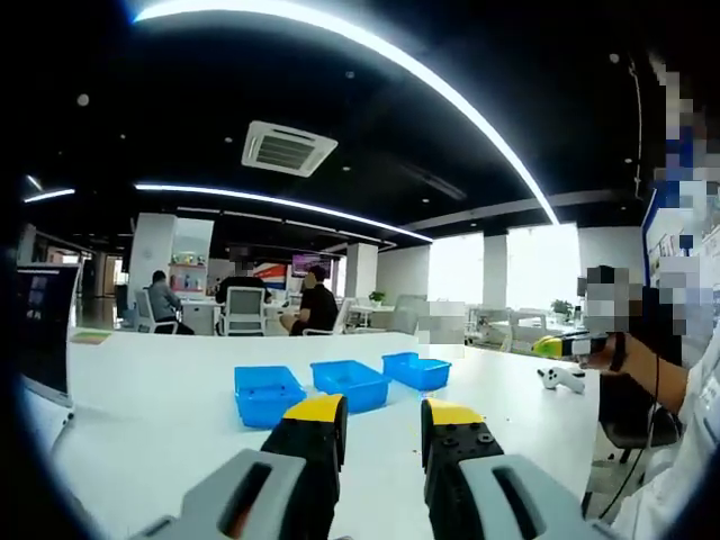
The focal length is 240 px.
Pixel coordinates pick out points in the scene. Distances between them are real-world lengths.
A straight line from the spot at pixel (213, 204) to the spot at pixel (557, 350) would be 16.9 ft long.
From the lens, the spot at pixel (432, 162) is about 9.0 ft away.
The range from the camera to the spot at pixel (557, 350) is 0.9 ft.
